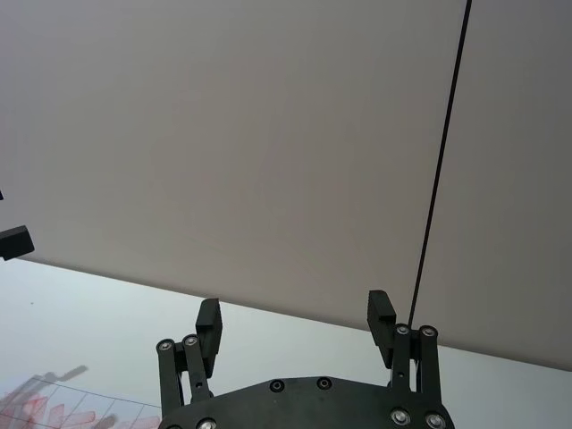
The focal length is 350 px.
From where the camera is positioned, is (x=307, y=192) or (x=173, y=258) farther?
(x=173, y=258)

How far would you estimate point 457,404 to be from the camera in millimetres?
365

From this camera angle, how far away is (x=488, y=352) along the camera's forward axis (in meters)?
0.444

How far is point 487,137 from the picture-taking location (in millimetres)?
379

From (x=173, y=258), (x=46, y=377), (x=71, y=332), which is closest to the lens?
(x=46, y=377)

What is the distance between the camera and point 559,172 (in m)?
0.371

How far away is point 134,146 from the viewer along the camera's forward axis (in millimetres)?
487

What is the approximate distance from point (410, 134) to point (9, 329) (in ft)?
1.735

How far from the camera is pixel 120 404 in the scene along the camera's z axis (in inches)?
13.50

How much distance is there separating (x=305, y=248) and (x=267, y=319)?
106 mm

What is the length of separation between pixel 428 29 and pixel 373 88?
0.077 metres

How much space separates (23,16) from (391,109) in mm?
484

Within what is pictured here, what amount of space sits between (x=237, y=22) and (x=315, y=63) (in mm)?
104

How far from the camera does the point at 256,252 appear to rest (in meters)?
0.485

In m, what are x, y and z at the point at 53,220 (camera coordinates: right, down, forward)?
(-0.375, 0.009, 0.556)

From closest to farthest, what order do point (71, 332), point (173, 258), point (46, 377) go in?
point (46, 377) < point (71, 332) < point (173, 258)

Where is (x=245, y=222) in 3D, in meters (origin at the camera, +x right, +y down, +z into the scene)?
(-0.058, 0.010, 0.477)

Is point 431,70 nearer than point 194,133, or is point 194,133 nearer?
point 431,70

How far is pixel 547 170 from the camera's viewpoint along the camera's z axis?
373mm

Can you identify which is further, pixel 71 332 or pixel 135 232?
pixel 135 232

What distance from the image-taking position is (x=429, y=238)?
42.3 centimetres

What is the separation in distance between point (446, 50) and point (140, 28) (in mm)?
361

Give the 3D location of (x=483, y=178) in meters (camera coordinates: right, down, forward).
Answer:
(0.220, -0.041, 0.391)
